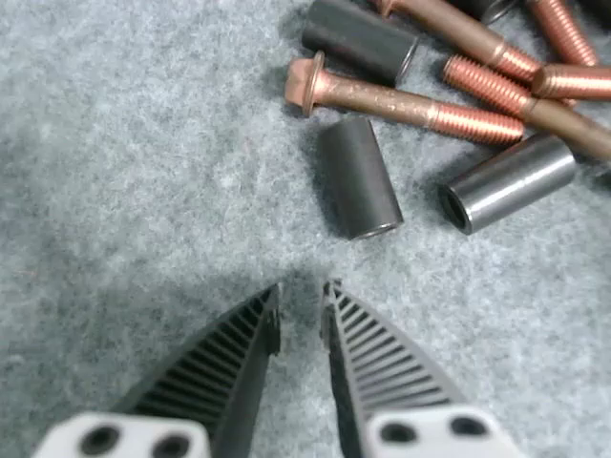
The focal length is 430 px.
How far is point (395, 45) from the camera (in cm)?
12.6
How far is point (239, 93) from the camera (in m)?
0.141
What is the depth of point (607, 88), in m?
0.122
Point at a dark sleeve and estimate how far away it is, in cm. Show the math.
Position in the image: (359, 176)
Edges: (337, 123), (376, 234)
Size in the image = √((376 − 337)² + (234 − 123)²) = 118 px
Physical size ≈ 3.5 cm
Depth = focal length × physical size / size in the image = 430 × 3.5 / 118 = 12.8 cm
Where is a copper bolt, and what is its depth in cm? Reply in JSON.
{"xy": [402, 102], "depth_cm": 12.9}
